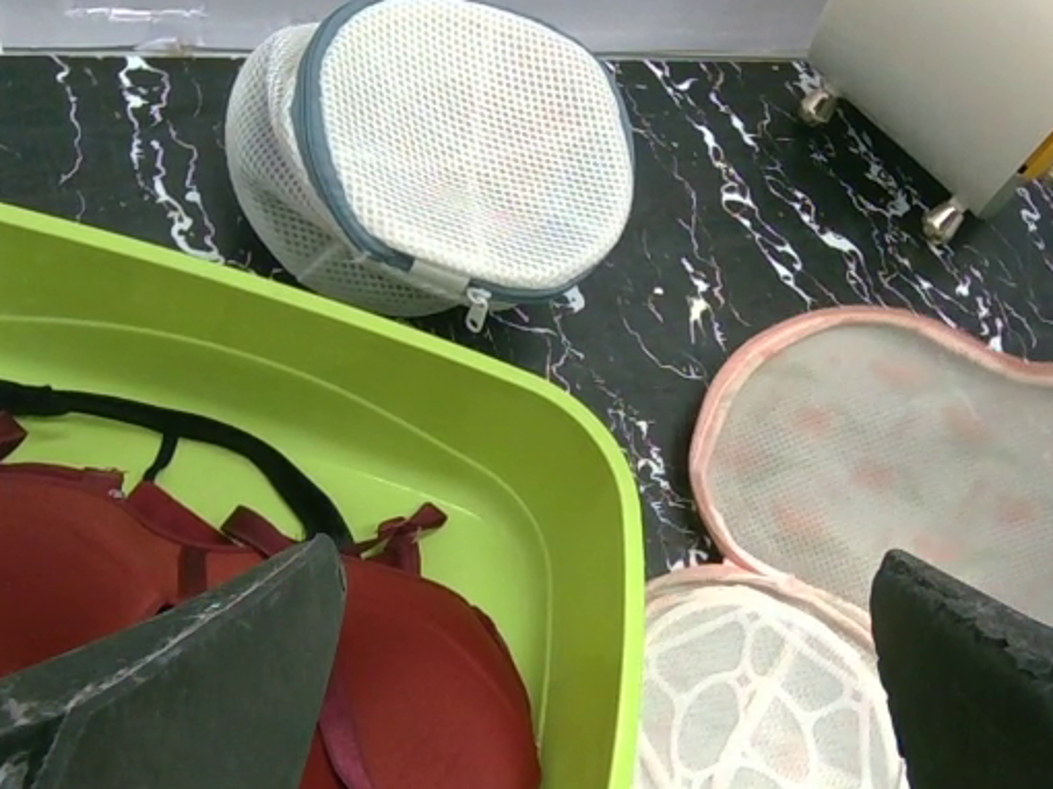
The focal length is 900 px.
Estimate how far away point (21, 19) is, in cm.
45.8
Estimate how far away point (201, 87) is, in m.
0.48
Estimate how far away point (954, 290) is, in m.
0.63
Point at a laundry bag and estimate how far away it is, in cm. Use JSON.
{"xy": [432, 155], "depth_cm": 39.2}
